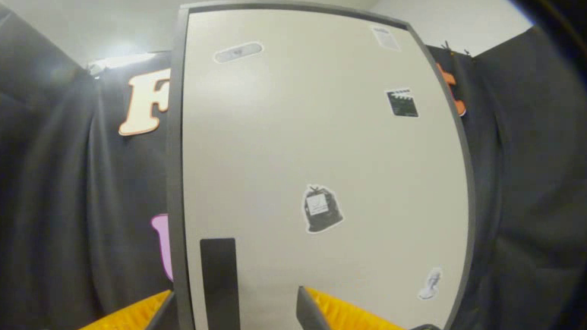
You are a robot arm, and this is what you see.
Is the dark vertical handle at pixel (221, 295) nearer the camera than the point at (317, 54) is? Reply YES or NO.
YES
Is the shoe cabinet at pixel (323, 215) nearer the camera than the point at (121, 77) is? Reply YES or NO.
YES
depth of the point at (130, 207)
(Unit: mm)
around 720 millimetres
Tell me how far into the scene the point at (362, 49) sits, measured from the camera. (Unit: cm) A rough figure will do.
around 30 centimetres
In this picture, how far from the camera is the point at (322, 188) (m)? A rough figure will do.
around 0.23 metres
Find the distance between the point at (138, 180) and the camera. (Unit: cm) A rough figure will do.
around 76 centimetres
